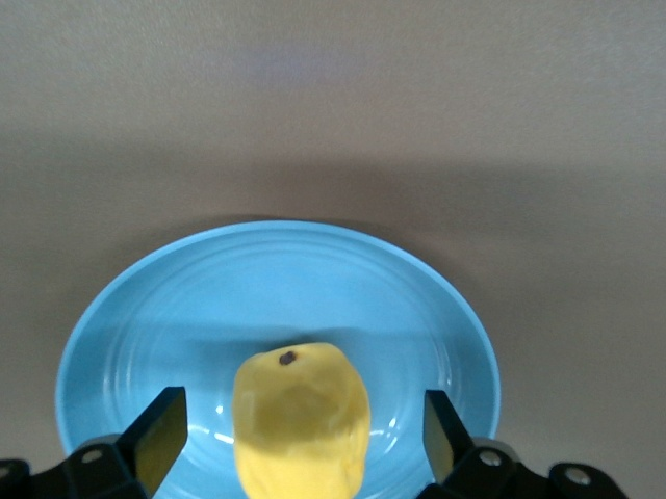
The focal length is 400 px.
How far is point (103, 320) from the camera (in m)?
0.172
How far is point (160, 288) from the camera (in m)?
0.176
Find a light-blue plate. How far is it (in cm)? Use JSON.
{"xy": [209, 301], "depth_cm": 18.3}
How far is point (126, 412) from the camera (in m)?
0.196
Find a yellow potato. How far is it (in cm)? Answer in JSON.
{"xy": [300, 417], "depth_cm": 15.4}
